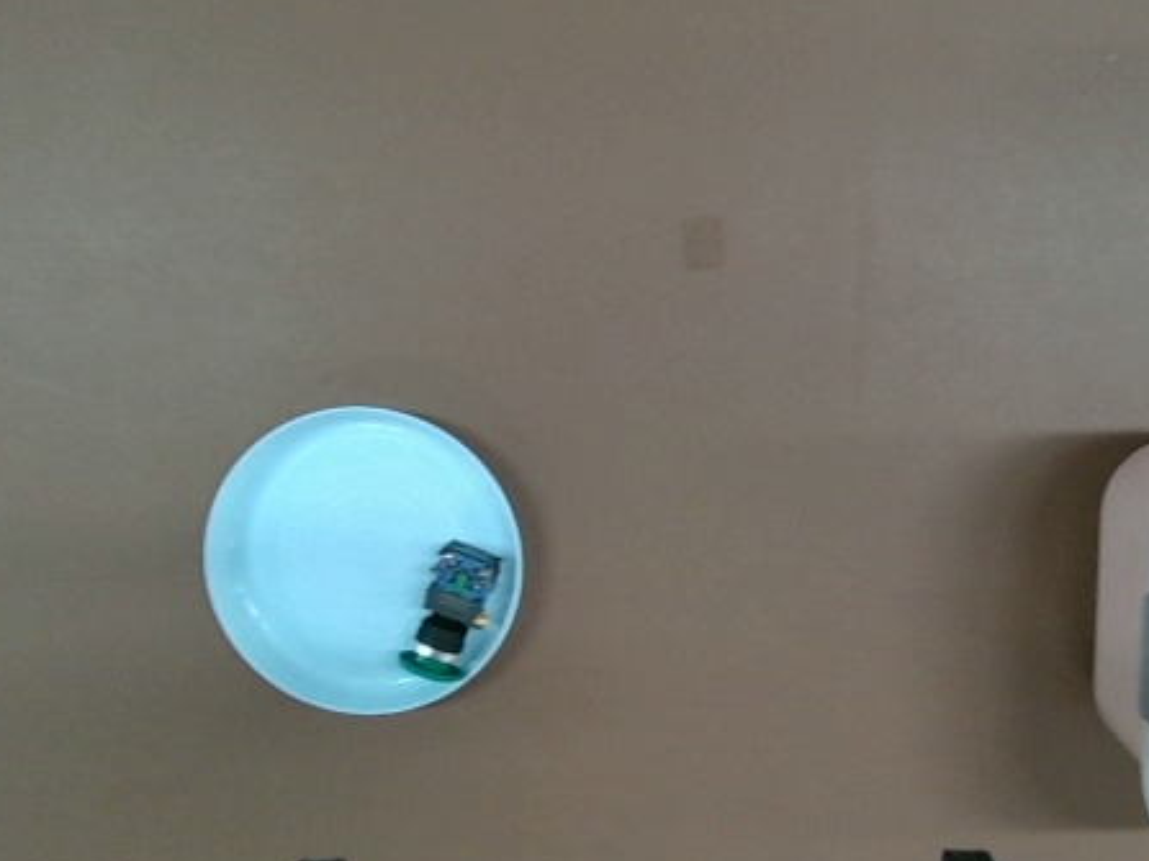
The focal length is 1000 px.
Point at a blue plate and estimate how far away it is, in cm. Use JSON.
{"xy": [332, 517], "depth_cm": 59.7}
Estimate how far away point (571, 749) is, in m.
0.620
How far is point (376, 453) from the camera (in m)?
0.591
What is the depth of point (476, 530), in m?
0.598
